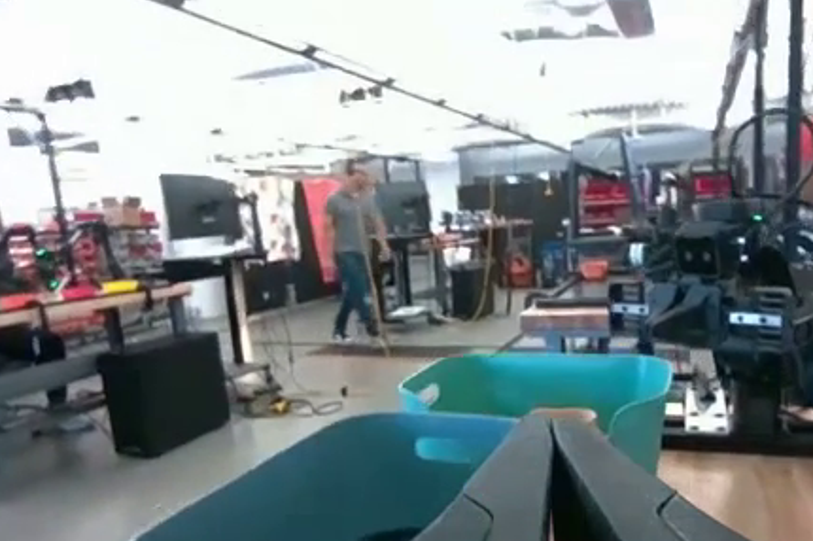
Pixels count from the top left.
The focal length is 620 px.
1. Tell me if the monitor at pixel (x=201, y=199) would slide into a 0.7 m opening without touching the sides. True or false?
true
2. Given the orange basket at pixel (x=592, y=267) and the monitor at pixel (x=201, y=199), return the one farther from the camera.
the monitor
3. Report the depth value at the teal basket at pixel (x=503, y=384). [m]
around 0.77 m
